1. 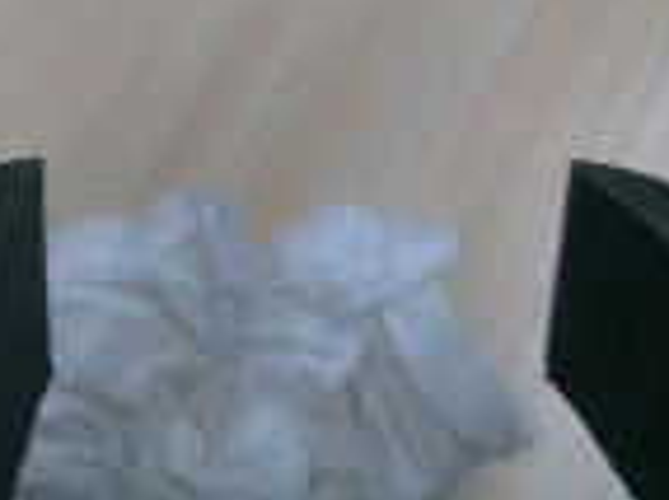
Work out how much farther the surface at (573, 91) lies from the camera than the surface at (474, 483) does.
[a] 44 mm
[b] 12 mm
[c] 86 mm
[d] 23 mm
d
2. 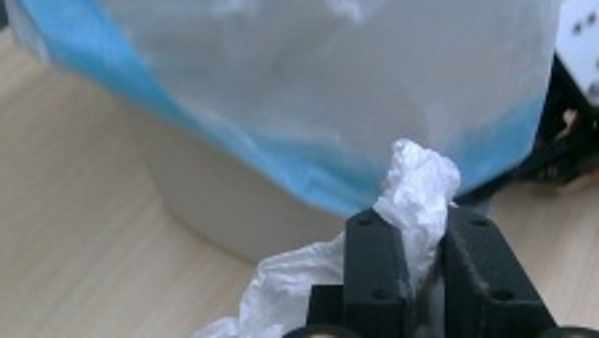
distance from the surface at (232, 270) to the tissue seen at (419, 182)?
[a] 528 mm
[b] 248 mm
b
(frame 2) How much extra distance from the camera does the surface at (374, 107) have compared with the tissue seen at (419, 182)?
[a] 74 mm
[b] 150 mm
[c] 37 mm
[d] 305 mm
a
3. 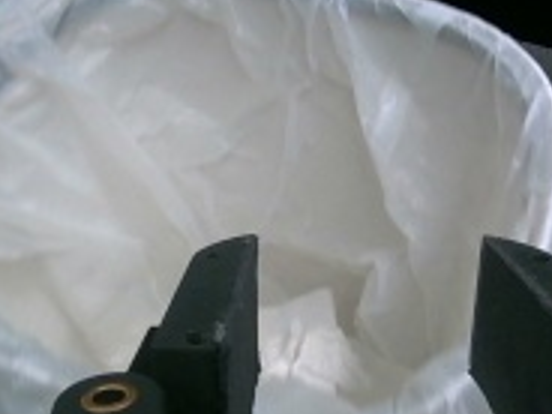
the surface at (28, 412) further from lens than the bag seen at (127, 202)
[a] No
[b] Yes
a
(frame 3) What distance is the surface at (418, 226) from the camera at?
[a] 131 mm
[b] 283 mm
b
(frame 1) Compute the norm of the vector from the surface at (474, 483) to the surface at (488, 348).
19 mm
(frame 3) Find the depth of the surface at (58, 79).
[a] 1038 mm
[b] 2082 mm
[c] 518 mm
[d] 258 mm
d
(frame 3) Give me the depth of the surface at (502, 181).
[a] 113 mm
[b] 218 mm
b
